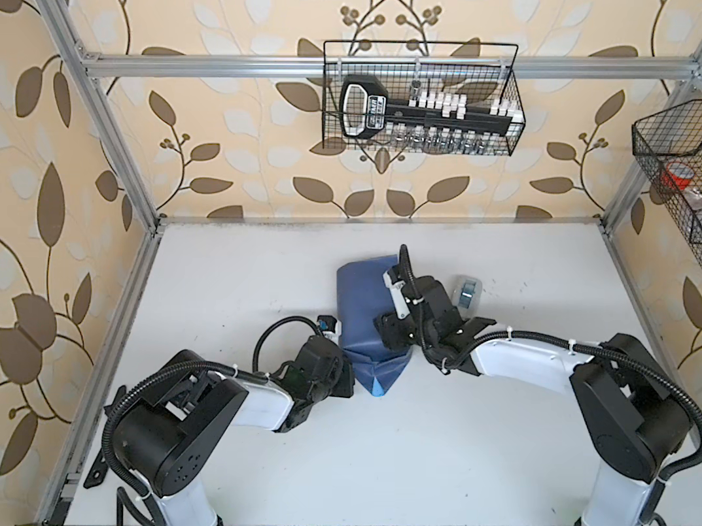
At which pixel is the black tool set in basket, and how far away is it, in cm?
(426, 120), 86.5 cm
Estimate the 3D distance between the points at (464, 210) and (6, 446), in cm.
106.3
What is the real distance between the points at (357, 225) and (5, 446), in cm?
83.8
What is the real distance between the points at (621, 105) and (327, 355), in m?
0.814
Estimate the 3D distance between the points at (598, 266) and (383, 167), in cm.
56.3
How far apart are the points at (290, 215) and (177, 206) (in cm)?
29.0
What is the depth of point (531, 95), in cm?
98.6
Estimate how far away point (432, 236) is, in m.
1.218
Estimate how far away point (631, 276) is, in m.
1.176
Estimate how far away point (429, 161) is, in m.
1.128
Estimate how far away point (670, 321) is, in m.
1.049
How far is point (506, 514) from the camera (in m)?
0.807
